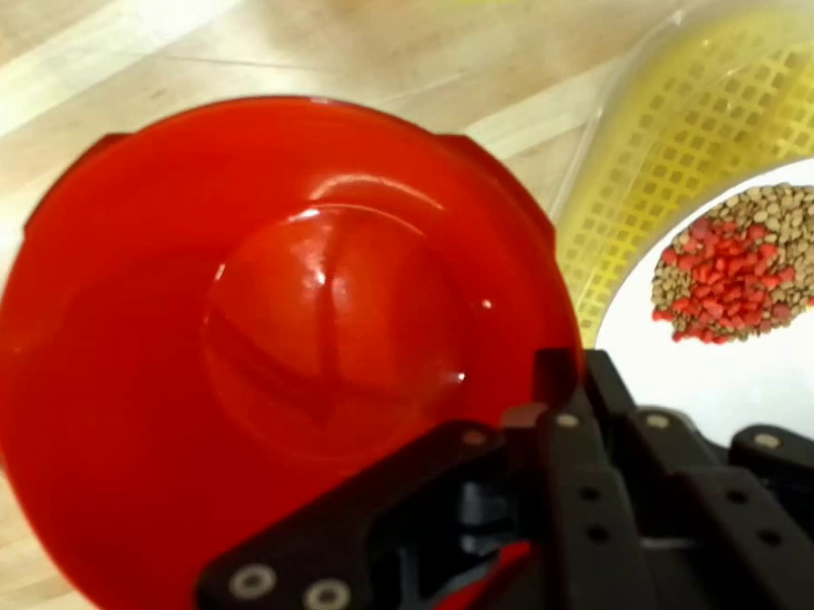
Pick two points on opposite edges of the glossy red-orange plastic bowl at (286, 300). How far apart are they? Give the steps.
Physical span ≈ 13.9 cm
Edges: (15, 493), (478, 148)
Span in pixels = √((478 - 15)² + (493 - 148)²) = 577 px
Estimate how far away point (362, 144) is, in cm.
16.7
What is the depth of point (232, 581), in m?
0.09
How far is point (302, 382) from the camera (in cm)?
21.5
